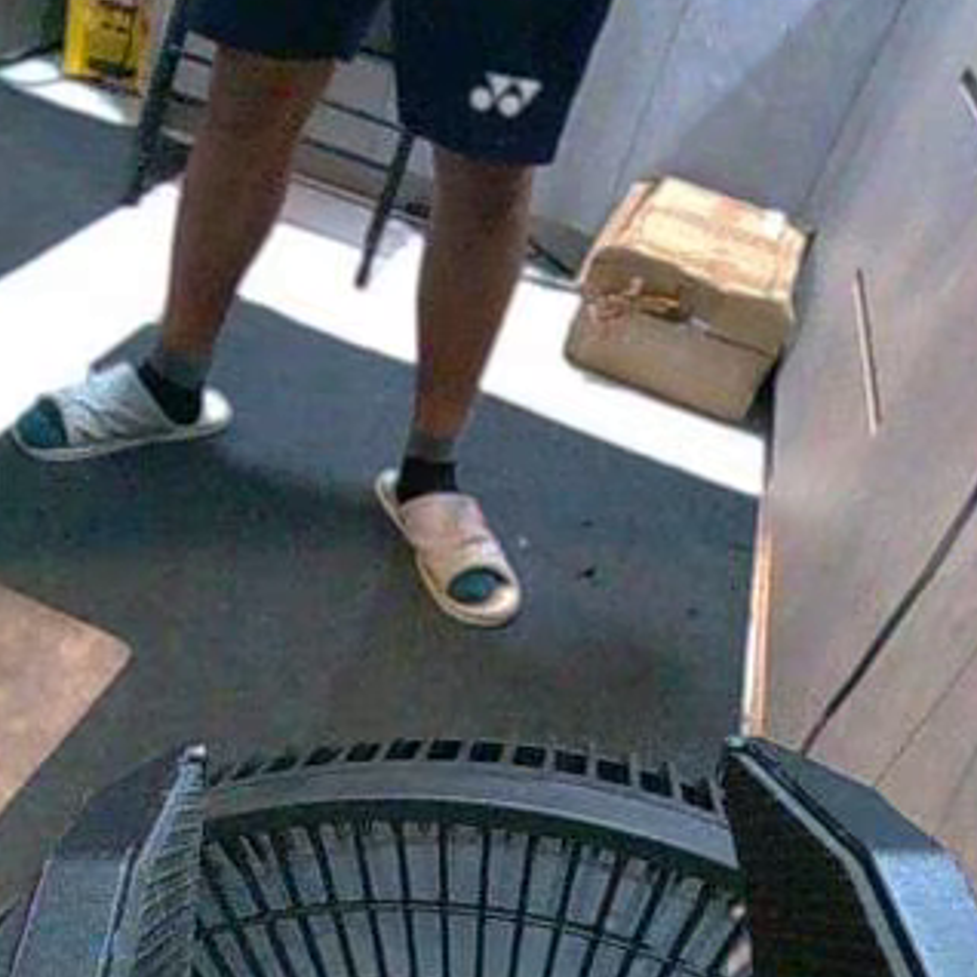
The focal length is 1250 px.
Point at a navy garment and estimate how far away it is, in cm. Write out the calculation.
Pixel: (508, 41)
Opposite edges: (198, 32), (597, 32)
Size in the image = 597 - 198 = 399 px
True size ~ 34.7 cm
Depth = focal length * true size / size in the image = 1250 * 34.7 / 399 = 108.7 cm
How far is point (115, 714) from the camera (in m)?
1.060
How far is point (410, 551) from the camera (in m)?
1.327
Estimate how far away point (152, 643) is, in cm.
113.1
